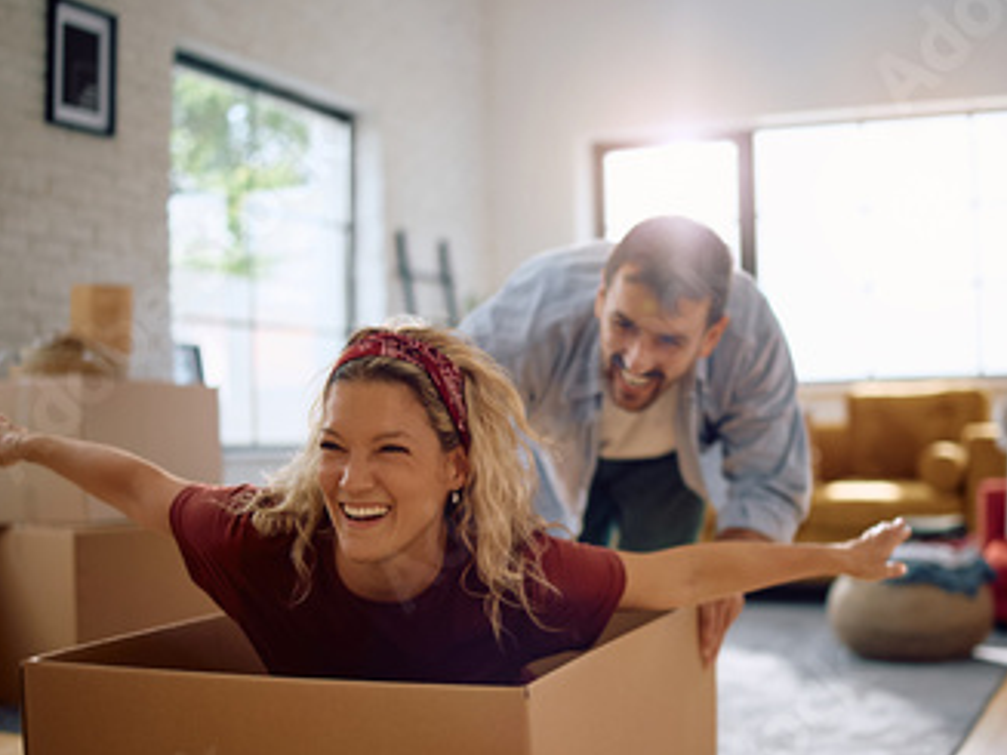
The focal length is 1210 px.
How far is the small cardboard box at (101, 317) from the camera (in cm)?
343.6
